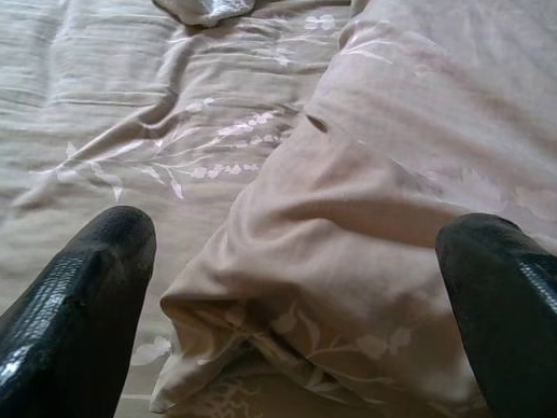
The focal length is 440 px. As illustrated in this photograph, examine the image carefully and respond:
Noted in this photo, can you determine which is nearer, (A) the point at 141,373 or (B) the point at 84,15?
(A) the point at 141,373

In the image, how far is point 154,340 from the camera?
0.278 m

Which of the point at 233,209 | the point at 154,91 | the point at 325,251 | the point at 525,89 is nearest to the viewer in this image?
the point at 325,251

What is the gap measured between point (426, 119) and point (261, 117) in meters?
0.170

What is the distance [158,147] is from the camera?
0.377 meters

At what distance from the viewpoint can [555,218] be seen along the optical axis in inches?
9.41

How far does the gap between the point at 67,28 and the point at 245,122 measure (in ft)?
0.747

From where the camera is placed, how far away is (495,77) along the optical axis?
316 mm

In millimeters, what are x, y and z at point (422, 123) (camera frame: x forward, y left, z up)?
(280, -93, 55)

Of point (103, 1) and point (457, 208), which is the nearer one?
point (457, 208)

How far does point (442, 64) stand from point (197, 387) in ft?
0.911

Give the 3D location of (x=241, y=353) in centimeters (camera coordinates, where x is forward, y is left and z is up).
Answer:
(26.3, 2.2, -8.9)

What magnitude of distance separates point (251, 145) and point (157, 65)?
0.142 m

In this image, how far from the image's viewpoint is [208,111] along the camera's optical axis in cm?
40.7

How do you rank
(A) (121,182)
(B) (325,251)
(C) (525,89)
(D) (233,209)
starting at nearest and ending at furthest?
(B) (325,251) → (D) (233,209) → (C) (525,89) → (A) (121,182)

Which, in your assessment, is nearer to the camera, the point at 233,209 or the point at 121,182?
the point at 233,209

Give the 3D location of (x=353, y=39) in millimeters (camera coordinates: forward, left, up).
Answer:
(373, -65, 146)

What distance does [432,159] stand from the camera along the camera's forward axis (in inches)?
10.22

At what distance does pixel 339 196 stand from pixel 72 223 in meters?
0.210

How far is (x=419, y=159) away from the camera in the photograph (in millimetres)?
259

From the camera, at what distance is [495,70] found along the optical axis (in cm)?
32.1

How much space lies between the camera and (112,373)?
75mm

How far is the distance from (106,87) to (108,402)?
0.391m
